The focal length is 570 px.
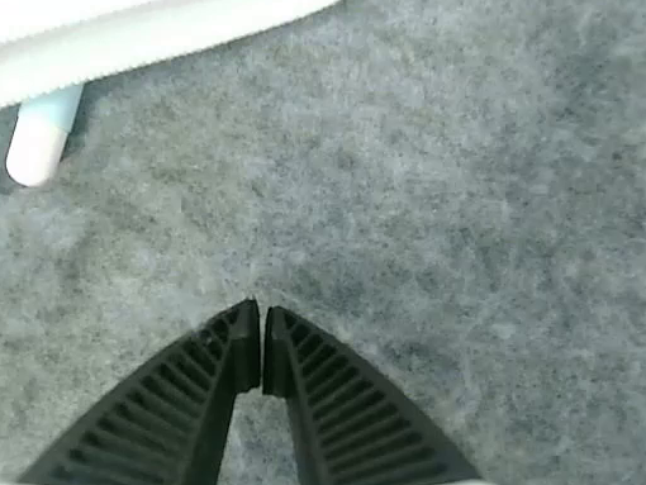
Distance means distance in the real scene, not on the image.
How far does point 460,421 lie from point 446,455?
0.08 metres

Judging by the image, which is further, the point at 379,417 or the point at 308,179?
the point at 308,179

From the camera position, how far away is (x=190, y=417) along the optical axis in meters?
0.10

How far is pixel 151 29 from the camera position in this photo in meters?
0.16

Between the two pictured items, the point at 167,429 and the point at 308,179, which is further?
the point at 308,179

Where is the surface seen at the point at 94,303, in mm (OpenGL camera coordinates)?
(-69, -18, -171)

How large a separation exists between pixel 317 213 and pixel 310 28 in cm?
5.9

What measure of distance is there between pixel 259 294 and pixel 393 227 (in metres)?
0.04

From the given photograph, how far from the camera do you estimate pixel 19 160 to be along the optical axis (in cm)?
16.9

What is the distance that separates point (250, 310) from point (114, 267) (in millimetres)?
63

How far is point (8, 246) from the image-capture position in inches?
6.76

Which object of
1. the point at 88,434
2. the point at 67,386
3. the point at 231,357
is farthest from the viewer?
the point at 67,386

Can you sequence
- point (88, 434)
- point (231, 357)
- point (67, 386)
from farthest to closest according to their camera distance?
point (67, 386) → point (231, 357) → point (88, 434)

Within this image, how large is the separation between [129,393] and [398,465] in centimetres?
4.7

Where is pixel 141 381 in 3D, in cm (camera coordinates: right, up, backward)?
(-3.3, -2.5, -10.3)

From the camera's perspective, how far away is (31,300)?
0.17 meters

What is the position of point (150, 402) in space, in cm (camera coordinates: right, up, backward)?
(-3.0, -2.8, -9.9)

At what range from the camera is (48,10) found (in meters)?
0.14

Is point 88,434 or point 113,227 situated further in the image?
point 113,227

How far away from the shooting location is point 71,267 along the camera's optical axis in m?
0.17

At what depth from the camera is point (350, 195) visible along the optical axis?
0.570 feet

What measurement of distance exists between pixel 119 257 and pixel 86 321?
2.1 cm

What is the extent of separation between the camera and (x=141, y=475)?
84 millimetres
